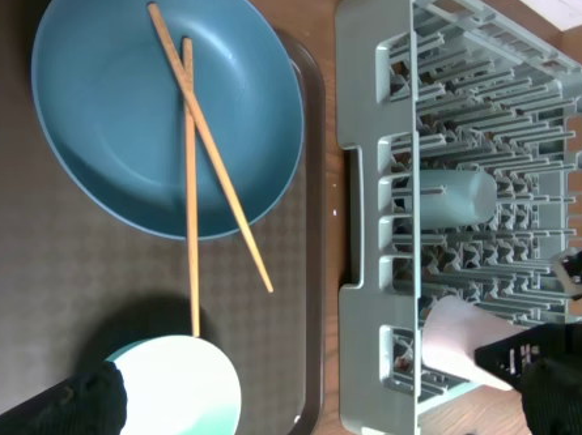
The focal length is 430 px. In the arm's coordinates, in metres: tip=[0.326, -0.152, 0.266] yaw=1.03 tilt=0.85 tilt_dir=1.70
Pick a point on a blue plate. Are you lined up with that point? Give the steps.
Blue plate: pixel (106, 93)
Spot straight below the gripper: (63, 284)
Gap right in the image ≈ 0.023 m
Gap up in the image ≈ 0.140 m
Image right, in the arm's axes = (cos(yaw), sin(yaw)) = (cos(1.03), sin(1.03)) = (0.515, 0.857)
Image up, in the arm's axes = (-sin(yaw), cos(yaw)) = (-0.857, 0.515)
Move = gap right × image right + gap up × image up = 0.023 × (0.515, 0.857) + 0.140 × (-0.857, 0.515) = (-0.108, 0.092) m
New position = tip + move = (0.326, -0.152) + (-0.108, 0.092) = (0.218, -0.060) m
Distance to move = √((-0.108)² + 0.092²) = 0.142 m
Lined up (within 0.02 m)? 0.142 ≥ 0.02, so no
